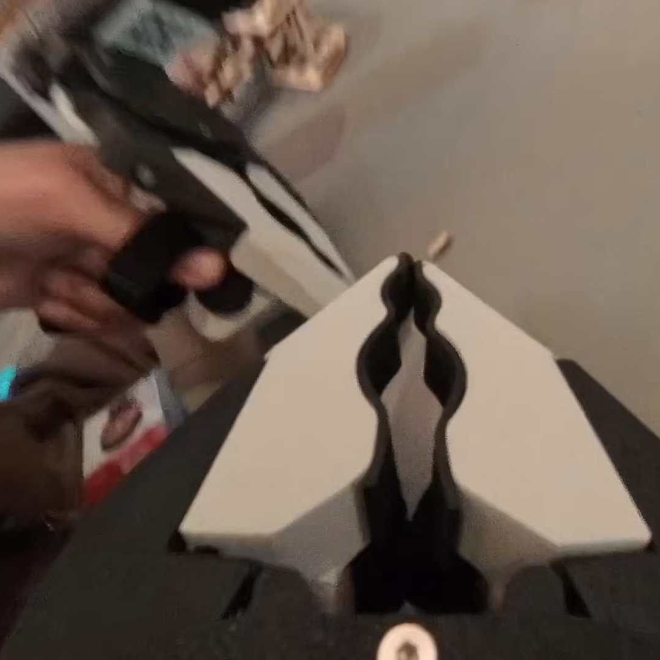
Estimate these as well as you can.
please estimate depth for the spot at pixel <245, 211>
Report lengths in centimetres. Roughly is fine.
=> 19 cm
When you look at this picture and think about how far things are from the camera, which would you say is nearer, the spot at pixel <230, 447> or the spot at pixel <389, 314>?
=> the spot at pixel <230, 447>
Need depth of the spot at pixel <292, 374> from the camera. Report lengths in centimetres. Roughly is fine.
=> 10 cm
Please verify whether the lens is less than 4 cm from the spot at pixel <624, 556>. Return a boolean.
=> false
